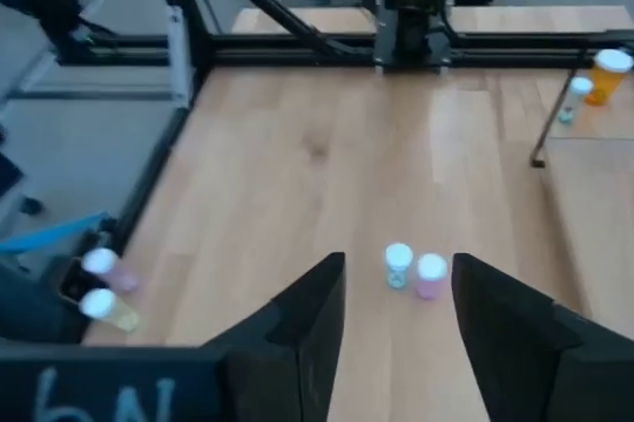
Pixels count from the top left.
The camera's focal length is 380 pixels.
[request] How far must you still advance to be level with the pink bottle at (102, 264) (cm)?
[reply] 24.4
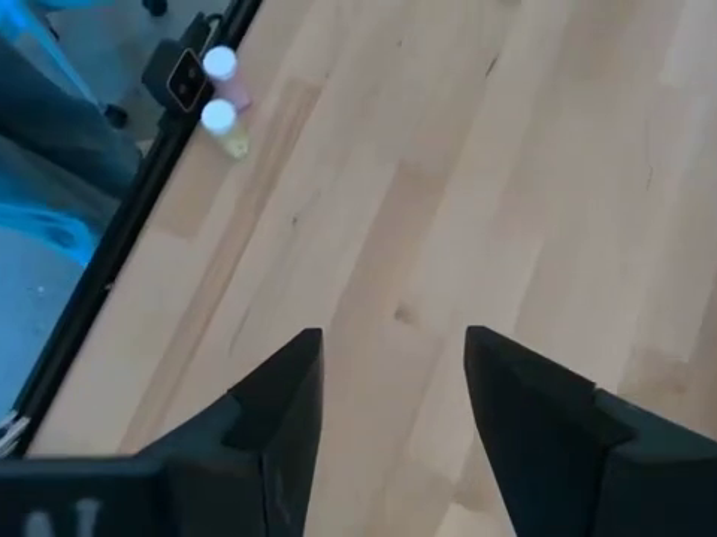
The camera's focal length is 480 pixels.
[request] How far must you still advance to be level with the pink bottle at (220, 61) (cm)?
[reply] 33.0
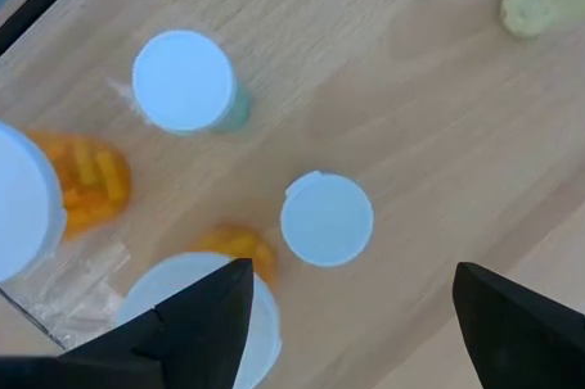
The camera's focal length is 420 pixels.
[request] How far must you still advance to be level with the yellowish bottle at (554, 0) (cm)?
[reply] 9.3
